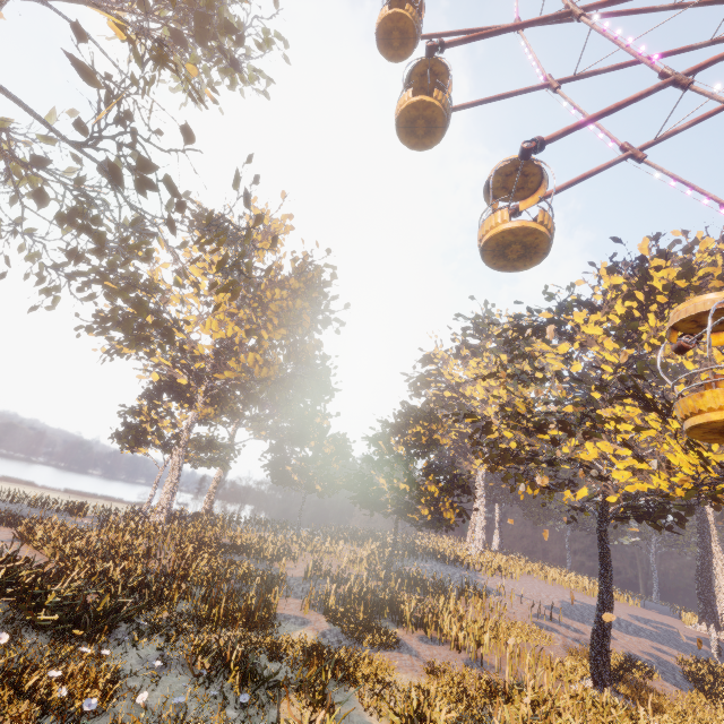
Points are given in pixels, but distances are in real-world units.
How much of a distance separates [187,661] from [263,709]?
262cm

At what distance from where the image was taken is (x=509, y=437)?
18.0 meters

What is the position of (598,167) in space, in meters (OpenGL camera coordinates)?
(7.12, 5.83, -10.88)

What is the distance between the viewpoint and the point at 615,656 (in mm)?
19344

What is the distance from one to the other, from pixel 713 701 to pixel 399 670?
14805 millimetres

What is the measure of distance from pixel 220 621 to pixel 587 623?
24.2 m

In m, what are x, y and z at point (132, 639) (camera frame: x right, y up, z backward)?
(-6.86, -8.31, -10.84)

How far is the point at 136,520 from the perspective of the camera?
2688 cm

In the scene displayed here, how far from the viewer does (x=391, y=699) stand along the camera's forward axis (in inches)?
431

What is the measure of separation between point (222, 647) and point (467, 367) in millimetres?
50877

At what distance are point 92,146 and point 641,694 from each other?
30.6 m

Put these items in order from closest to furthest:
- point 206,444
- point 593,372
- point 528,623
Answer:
1. point 528,623
2. point 206,444
3. point 593,372

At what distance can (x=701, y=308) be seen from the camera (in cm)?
704

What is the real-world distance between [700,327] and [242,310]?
82.6ft

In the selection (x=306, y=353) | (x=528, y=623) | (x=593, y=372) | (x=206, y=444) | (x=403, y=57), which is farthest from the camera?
(x=593, y=372)

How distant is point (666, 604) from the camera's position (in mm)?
60031

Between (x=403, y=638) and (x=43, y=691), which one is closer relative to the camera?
(x=43, y=691)

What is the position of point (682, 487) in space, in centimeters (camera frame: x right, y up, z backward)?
(1226, -478, -1384)

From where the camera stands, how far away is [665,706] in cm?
1453

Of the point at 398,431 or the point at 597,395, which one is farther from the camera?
the point at 398,431

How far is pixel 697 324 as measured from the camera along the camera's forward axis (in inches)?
306

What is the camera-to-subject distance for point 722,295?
6.99 metres

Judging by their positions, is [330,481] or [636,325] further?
[330,481]
